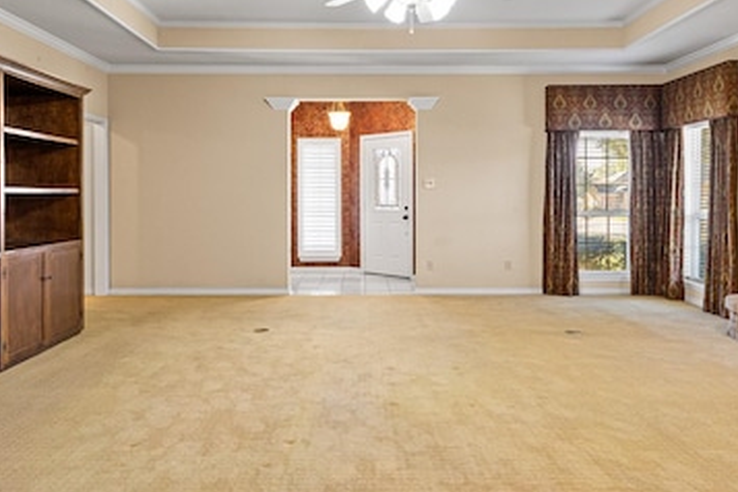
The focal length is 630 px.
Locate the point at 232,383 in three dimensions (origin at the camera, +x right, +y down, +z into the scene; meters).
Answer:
(-0.85, 0.84, 3.96)

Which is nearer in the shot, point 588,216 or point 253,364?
point 253,364

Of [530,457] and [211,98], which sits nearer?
[530,457]

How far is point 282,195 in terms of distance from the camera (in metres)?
7.31

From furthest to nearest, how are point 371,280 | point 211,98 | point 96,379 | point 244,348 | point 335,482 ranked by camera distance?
1. point 371,280
2. point 211,98
3. point 244,348
4. point 96,379
5. point 335,482

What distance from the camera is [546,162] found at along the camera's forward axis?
7.31 metres

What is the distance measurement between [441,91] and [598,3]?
2.12m

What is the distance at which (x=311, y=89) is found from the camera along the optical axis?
7.24 meters

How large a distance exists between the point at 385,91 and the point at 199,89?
7.10ft

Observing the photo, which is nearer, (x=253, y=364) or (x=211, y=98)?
(x=253, y=364)

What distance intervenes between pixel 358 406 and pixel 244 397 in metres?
0.67

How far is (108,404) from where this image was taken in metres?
3.57

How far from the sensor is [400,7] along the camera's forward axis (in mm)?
3769

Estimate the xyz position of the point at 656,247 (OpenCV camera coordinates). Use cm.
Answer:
(333, 0, 734)

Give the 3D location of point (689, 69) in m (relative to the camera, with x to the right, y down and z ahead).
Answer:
(3.49, -1.93, 6.77)

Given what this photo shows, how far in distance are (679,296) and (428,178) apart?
3060mm

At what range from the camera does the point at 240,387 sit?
153 inches

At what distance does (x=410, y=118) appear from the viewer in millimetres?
8976

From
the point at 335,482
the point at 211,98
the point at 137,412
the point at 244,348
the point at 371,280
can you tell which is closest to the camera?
the point at 335,482

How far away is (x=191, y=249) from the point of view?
7353 millimetres

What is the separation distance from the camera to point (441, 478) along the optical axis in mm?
2660

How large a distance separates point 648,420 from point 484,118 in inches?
186

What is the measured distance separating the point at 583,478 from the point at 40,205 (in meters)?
4.58
